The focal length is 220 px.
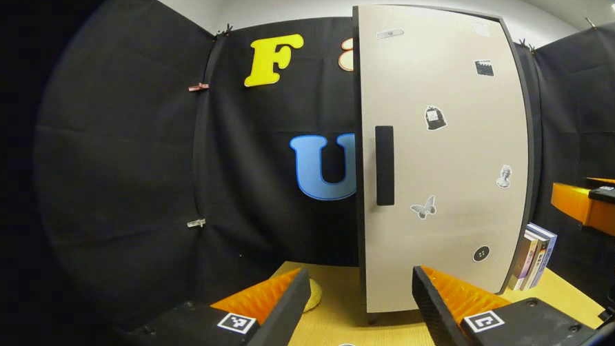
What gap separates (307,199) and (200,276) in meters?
0.730

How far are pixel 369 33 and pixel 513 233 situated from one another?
1.998 feet

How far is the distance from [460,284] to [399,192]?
1.037 ft

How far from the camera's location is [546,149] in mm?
625

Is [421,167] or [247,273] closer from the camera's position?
[421,167]

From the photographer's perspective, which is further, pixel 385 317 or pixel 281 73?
pixel 281 73

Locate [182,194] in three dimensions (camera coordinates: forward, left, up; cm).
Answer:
(91.2, 59.5, -11.6)

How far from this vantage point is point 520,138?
0.958 ft

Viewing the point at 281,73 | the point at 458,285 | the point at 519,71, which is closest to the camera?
the point at 458,285

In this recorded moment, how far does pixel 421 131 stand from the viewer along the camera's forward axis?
1.212 feet

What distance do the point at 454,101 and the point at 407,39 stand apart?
184 mm

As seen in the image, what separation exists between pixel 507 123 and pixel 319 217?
80.6cm

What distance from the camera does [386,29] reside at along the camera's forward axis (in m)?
0.361

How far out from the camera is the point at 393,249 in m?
0.414

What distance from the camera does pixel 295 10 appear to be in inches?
36.42

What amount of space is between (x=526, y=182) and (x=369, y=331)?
61.3 centimetres

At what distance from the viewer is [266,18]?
3.157 ft

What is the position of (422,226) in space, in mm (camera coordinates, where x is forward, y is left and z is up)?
(388, -227, -127)

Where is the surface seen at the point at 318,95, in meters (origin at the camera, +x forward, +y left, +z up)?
(0.922, -0.035, 0.387)

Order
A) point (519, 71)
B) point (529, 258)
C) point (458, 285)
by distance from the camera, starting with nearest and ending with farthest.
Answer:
1. point (458, 285)
2. point (519, 71)
3. point (529, 258)

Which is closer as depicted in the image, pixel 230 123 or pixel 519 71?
pixel 519 71

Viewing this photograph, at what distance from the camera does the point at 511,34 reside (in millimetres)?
601

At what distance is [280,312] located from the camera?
0.096 metres
